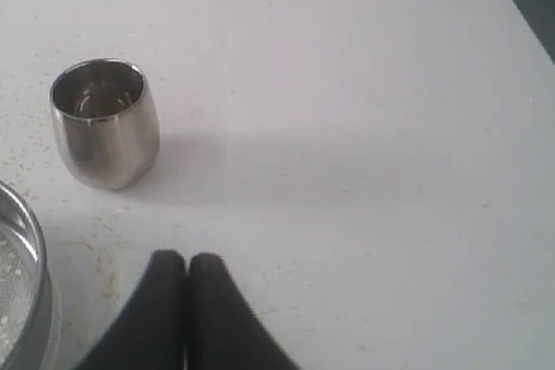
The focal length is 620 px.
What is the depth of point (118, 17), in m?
0.626
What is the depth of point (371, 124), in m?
0.484
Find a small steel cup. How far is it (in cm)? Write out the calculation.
Pixel: (102, 133)
Edge pixels: (95, 60), (116, 188)
Span in the image = sqrt((116 - 95)**2 + (188 - 60)**2) = 130 px
Actual span ~ 9.3 cm
Depth = focal length * actual span / span in the image = 620 * 9.3 / 130 = 44.4 cm
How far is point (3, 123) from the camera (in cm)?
52.1
